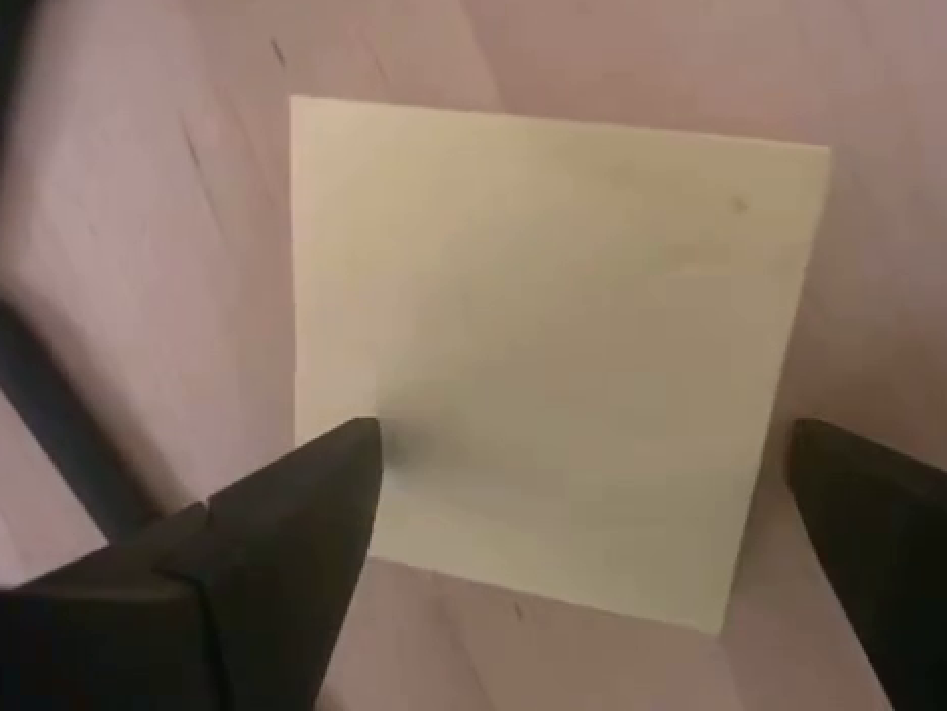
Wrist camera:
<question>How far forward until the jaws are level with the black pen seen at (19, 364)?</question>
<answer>about 2 cm</answer>
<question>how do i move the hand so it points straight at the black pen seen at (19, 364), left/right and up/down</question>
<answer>11 cm to the left; 1 cm up</answer>
